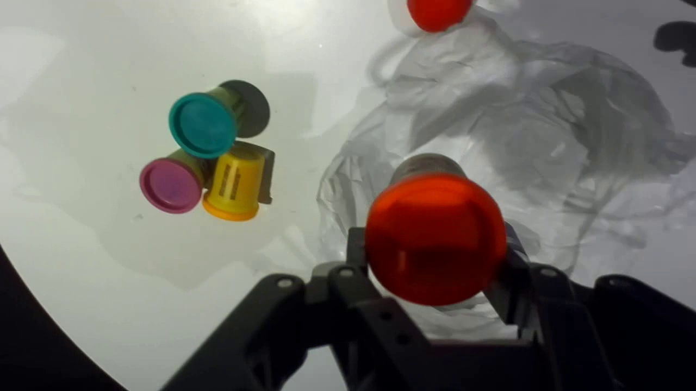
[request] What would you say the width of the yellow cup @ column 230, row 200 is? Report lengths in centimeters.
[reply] 4.1 cm
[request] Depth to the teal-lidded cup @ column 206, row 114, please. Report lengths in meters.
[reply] 0.302 m
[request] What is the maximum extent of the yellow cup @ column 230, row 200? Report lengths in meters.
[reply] 0.067 m
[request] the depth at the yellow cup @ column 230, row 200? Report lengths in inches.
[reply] 13.6 in
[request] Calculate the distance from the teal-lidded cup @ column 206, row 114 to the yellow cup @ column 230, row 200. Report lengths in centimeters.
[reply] 7.8 cm
